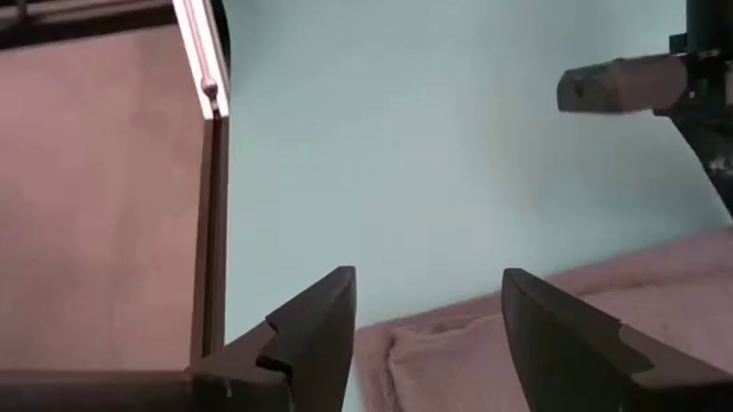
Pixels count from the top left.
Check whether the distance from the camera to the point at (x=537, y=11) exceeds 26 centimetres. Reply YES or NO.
YES

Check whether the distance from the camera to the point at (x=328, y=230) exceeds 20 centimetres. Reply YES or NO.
YES

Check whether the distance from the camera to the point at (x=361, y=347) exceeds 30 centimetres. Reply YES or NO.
NO

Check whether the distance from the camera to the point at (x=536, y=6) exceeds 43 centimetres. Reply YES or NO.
NO

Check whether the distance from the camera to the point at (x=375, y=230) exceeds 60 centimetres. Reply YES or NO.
NO

